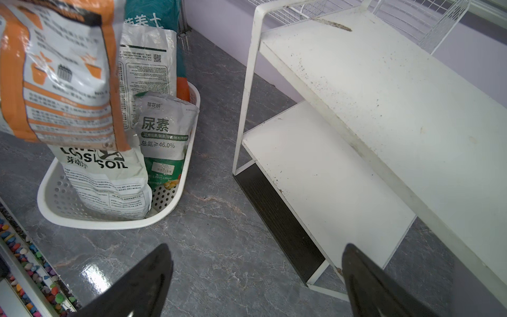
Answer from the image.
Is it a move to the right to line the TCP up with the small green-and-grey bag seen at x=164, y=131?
No
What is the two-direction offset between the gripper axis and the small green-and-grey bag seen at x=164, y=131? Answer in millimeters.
left: 171, down: 25
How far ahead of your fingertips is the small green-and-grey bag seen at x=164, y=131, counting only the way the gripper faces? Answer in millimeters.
251
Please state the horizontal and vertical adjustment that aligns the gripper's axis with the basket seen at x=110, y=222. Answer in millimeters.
left: 246, down: 142
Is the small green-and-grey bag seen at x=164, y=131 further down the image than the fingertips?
No
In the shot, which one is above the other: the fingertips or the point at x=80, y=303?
The fingertips
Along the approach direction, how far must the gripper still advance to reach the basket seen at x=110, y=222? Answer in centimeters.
15.5
